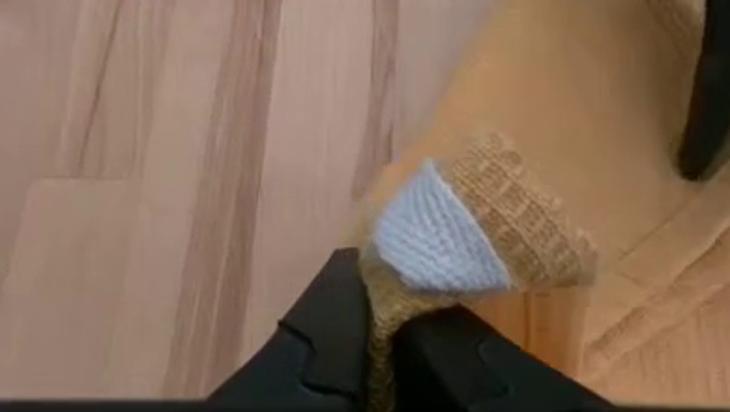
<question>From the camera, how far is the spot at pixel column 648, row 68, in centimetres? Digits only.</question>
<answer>21.4</answer>
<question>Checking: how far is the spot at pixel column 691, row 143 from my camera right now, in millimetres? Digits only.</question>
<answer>199</answer>
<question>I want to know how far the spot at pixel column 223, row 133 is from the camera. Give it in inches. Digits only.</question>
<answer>8.8</answer>
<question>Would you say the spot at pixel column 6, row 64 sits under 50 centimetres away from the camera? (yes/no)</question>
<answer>yes</answer>
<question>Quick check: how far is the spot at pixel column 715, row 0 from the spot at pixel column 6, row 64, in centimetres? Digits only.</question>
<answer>26.0</answer>
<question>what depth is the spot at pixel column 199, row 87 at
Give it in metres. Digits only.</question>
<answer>0.231</answer>
